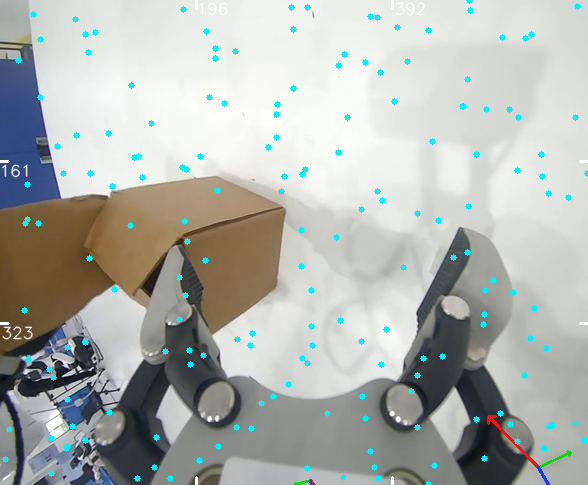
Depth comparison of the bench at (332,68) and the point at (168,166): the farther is the point at (168,166).
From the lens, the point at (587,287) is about ten centimetres away.
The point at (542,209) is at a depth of ten centimetres.
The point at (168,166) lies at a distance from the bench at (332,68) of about nineteen centimetres.
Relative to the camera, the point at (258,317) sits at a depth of twenty-four centimetres.
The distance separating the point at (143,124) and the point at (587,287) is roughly thirty-five centimetres.
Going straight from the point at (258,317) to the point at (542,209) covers twenty-two centimetres.
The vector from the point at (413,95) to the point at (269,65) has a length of nine centimetres.
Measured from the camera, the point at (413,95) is twelve centimetres away.
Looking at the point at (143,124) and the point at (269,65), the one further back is the point at (143,124).
